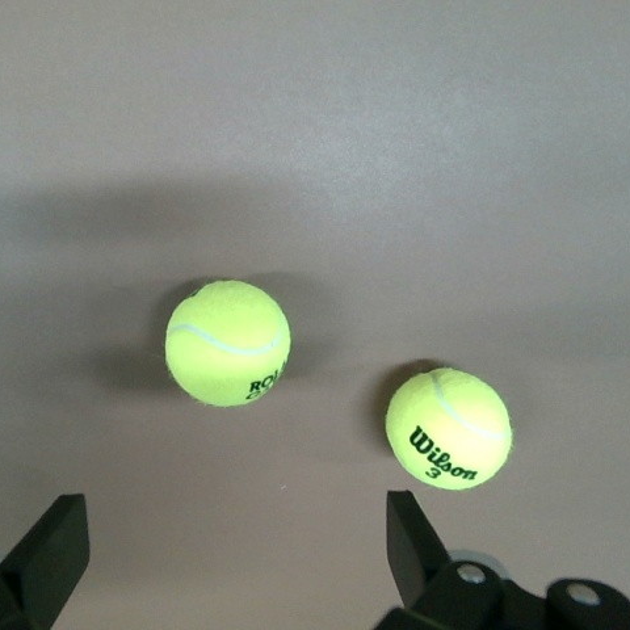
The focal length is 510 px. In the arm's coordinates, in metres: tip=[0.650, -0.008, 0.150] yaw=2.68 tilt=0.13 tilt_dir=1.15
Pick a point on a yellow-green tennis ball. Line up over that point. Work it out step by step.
Yellow-green tennis ball: at (229, 335)
Where the gripper would land: (246, 390)
Gap right in the picture ≈ -0.008 m
Gap up in the picture ≈ 0.030 m
Picture right, in the arm's axes = (cos(yaw), sin(yaw)) = (cos(2.68), sin(2.68)) = (-0.895, 0.445)
Picture up, in the arm's axes = (-sin(yaw), cos(yaw)) = (-0.445, -0.895)
Move = gap right · picture right + gap up · picture up = -0.008 · (-0.895, 0.445) + 0.030 · (-0.445, -0.895) = (-0.006, -0.030) m
New position = tip + move = (0.650, -0.008) + (-0.006, -0.030) = (0.644, -0.038) m
Distance to move = √((-0.006)² + (-0.030)²) = 0.031 m
Lined up before the move (within 0.02 m)? 0.031 ≥ 0.02, so no
